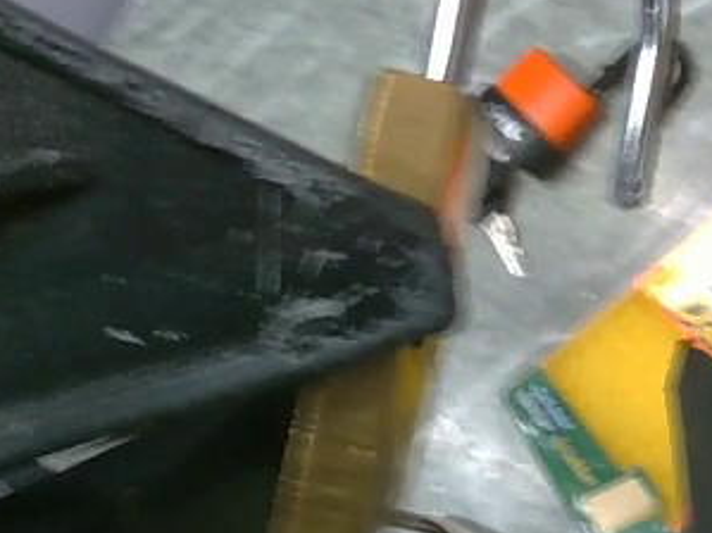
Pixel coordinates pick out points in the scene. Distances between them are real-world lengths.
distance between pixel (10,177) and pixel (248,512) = 48 mm
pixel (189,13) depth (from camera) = 553 mm
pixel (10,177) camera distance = 89 mm
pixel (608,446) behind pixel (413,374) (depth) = 192 mm
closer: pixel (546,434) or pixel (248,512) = Pixel (248,512)
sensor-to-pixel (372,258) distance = 91 mm
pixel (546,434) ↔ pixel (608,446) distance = 22 mm
